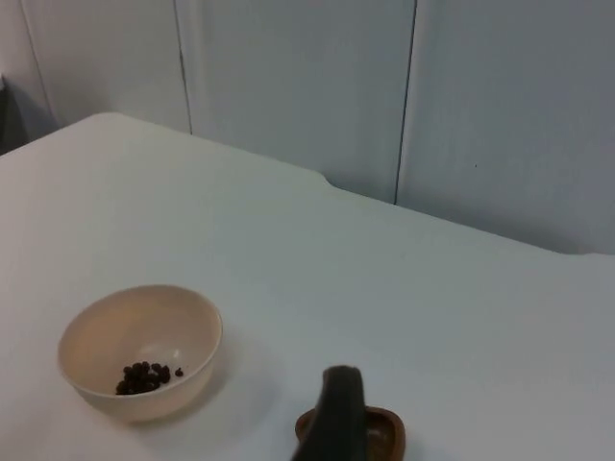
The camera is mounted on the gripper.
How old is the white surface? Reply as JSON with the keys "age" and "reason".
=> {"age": null, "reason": "The photo can't show how old the surface is."}
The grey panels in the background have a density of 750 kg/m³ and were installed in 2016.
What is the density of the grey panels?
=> 750 kg/m³
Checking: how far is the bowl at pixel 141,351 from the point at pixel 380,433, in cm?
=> Approximately 25.4 cm.
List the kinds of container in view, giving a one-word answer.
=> Bowls
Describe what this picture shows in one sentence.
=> A pale bowl holding small dark pieces and a small brown dish are on a white surface, with grey panels behind and a dark gripper finger at the bottom edge.
